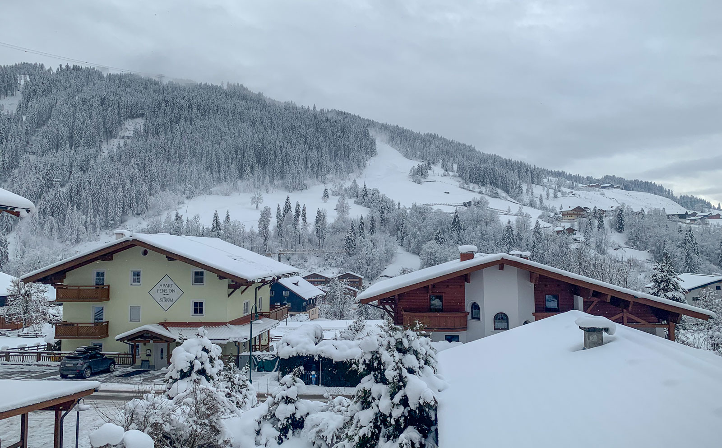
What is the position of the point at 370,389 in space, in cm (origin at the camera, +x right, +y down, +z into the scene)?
(19, 336, 841)

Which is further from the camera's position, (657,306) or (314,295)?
(314,295)

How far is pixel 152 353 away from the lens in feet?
88.1

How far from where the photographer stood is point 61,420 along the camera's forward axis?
1080 centimetres

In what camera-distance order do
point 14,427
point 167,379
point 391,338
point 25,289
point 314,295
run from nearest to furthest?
point 391,338
point 167,379
point 14,427
point 25,289
point 314,295

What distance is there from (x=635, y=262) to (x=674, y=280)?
4485 centimetres

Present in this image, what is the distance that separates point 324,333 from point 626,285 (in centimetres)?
3314

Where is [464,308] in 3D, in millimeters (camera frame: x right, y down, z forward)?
(5526, 4510, 22156)

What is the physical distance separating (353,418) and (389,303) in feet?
47.1

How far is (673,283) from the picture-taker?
35000mm

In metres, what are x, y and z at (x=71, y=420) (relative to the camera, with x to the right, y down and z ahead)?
(-11.08, 7.53, 15.84)

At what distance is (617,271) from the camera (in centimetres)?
4728

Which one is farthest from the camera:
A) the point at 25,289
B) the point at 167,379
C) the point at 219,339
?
the point at 25,289

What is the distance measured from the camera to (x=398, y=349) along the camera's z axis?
8.27m

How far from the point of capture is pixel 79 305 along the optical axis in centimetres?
2806

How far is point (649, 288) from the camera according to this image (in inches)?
1746

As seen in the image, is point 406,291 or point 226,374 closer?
point 226,374

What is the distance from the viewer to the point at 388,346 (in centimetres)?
816

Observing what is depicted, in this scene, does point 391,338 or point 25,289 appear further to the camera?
point 25,289

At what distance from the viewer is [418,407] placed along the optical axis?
304 inches

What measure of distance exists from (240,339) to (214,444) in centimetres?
1663

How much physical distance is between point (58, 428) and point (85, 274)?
20.9 m

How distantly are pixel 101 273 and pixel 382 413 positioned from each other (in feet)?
89.8
